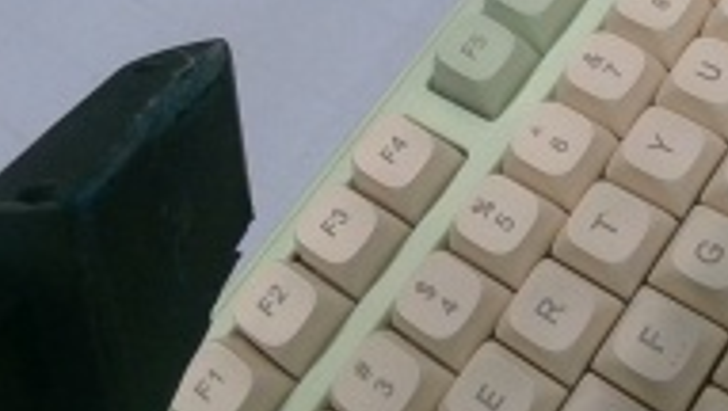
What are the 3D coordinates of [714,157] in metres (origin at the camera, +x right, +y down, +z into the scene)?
(0.067, -0.009, 0.149)

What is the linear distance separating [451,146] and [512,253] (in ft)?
0.099

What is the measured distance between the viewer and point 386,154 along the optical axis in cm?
17.1

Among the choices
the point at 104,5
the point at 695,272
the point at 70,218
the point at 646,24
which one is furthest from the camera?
the point at 104,5

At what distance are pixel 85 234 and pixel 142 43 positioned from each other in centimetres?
22.7

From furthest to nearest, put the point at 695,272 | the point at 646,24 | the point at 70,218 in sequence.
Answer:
the point at 646,24 > the point at 695,272 > the point at 70,218

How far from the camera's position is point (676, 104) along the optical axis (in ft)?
0.511

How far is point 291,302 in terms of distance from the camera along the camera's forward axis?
0.165 metres

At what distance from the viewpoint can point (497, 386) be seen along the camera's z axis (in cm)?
14.6

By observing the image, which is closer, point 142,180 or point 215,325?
point 142,180

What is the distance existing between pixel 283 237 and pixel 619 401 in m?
0.081

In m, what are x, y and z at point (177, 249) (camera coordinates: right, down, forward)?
(-0.019, 0.004, 0.089)

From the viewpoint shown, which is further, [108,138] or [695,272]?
[695,272]

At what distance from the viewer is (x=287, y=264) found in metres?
0.170

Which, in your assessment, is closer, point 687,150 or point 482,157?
point 687,150

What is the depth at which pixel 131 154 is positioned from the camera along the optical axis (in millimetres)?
81

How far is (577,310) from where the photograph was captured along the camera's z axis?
0.478 ft

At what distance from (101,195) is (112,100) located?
0.061 feet

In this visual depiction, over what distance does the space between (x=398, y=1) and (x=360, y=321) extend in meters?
0.116

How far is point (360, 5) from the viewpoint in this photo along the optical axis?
252mm

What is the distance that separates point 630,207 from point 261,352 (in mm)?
77

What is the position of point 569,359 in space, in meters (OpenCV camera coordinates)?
(0.036, 0.027, 0.144)

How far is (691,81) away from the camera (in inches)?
6.07
